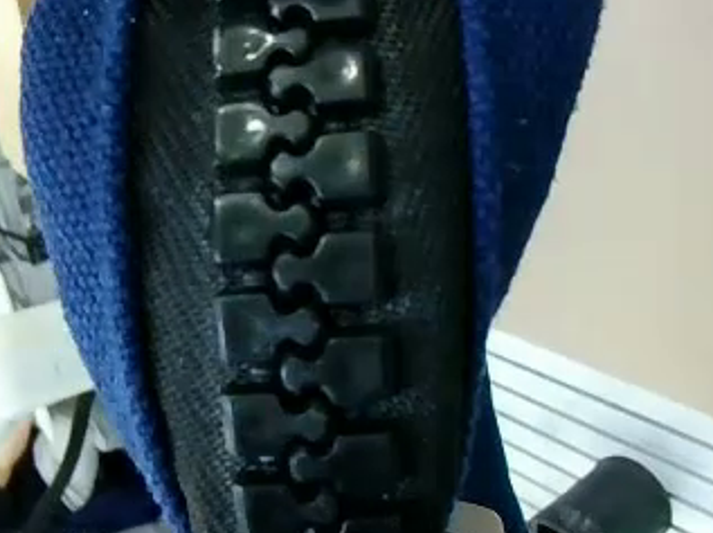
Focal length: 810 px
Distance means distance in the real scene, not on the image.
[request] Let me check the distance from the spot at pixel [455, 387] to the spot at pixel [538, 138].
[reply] 22 millimeters
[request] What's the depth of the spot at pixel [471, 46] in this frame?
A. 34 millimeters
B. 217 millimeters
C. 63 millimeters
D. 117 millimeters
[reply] C
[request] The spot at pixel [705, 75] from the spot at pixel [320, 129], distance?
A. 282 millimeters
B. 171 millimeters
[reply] A
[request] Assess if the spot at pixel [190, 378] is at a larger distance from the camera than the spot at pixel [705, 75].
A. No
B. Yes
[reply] A
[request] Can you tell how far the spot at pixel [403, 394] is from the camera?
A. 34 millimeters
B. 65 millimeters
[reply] B
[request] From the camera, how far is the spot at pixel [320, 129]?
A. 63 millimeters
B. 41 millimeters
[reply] A
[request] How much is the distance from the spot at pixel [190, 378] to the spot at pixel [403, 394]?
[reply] 17 millimeters
